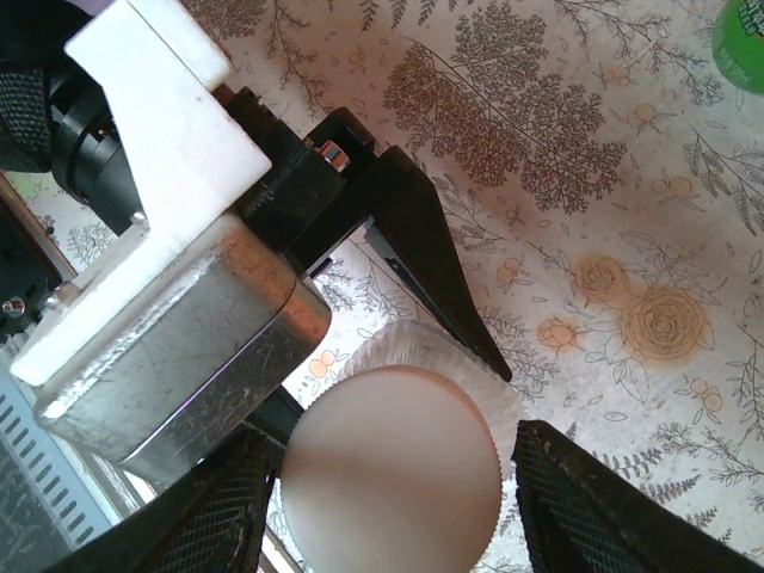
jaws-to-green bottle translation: Right 17.3 centimeters, then up 8.3 centimeters, then forward 19.2 centimeters
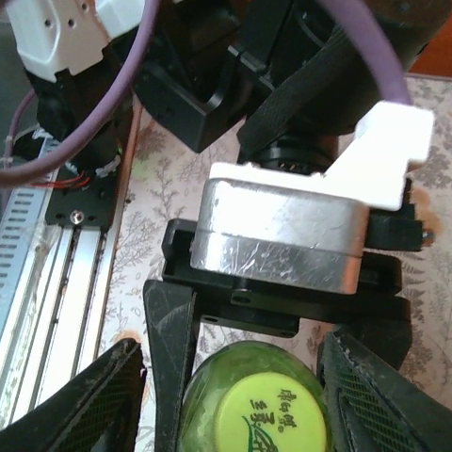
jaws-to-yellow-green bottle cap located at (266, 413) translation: Right 0.8 centimeters, then down 1.4 centimeters, then back 0.8 centimeters
